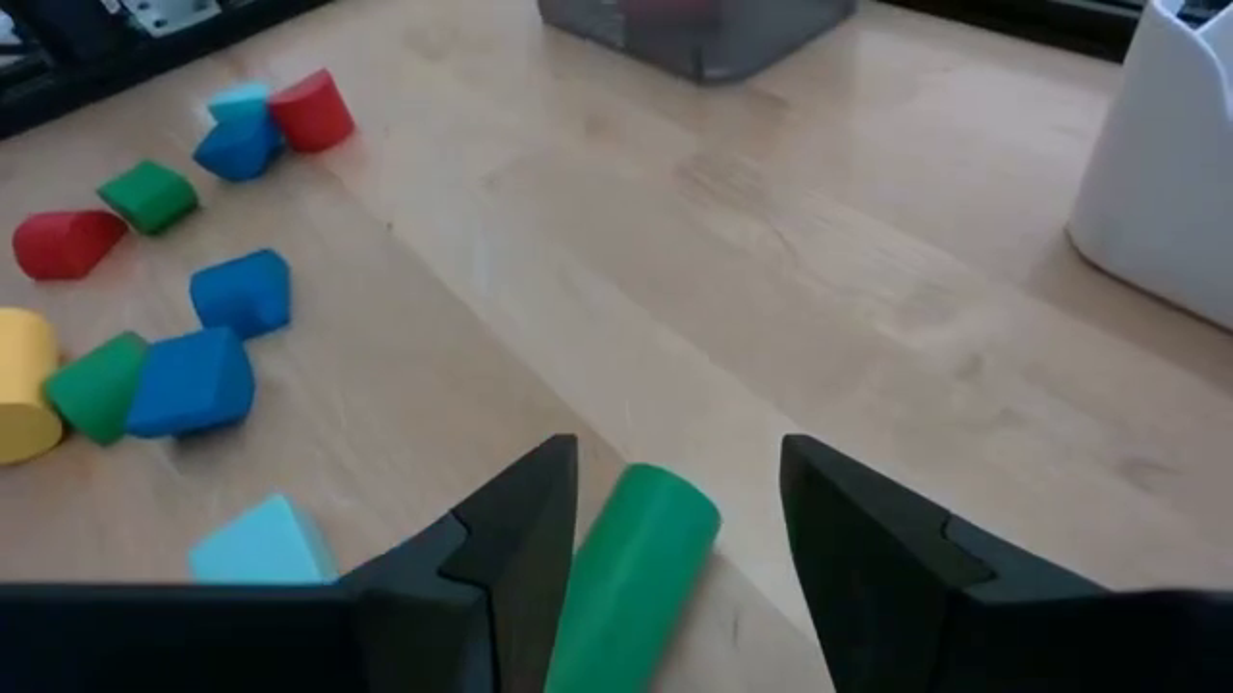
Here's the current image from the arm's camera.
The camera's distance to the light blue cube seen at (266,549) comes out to 17.2 cm.
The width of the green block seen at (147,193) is 3.4 cm.
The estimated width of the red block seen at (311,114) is 3.5 cm.
